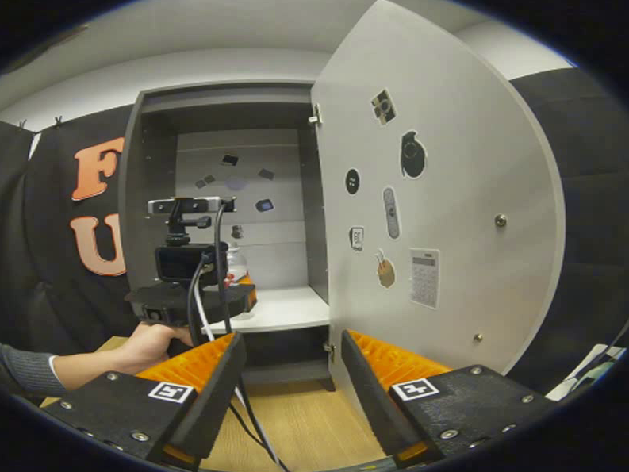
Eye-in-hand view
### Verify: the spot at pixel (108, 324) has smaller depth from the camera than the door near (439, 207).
no

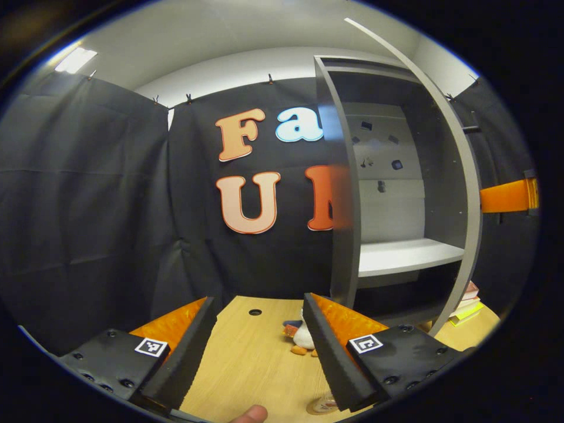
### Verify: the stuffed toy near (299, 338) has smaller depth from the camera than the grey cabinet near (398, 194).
yes

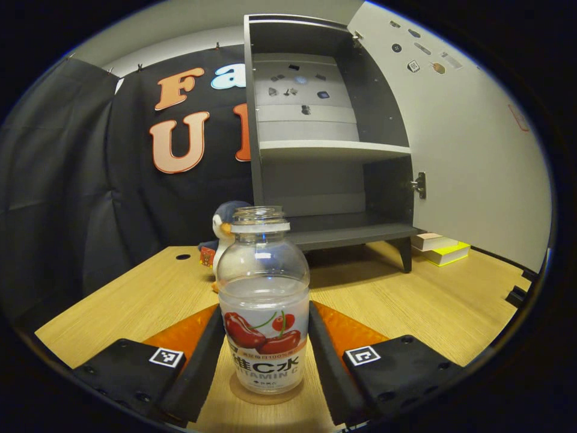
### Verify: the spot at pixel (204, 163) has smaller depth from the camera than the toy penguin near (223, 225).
no

